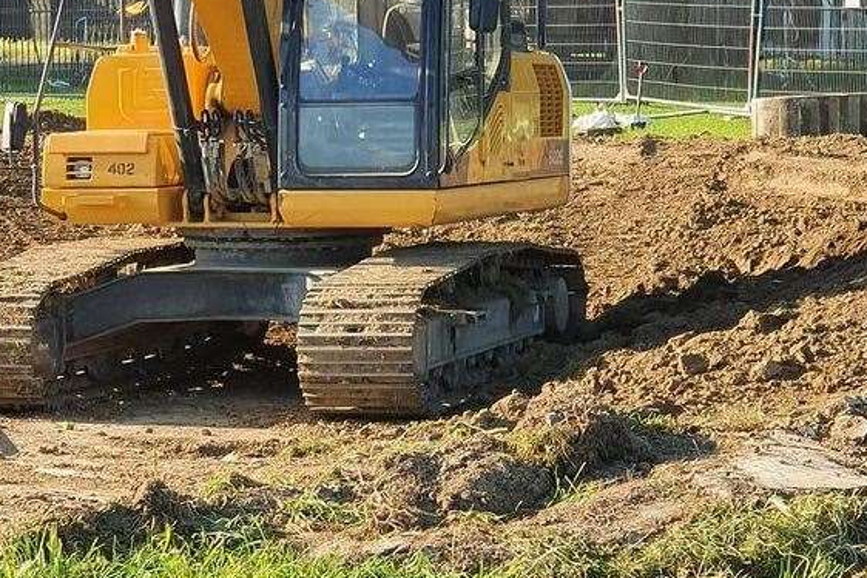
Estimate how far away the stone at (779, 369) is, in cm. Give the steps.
Edge pixels: (752, 373), (804, 365)
Physical size ~ 26.0 cm
Size in pixels = sqrt((804 - 752)**2 + (373 - 365)**2) = 53 px
Focal length ~ 1910 px
Distance = focal length * physical size / size in pixels = 1910 * 26.0 / 53 = 937.0 cm
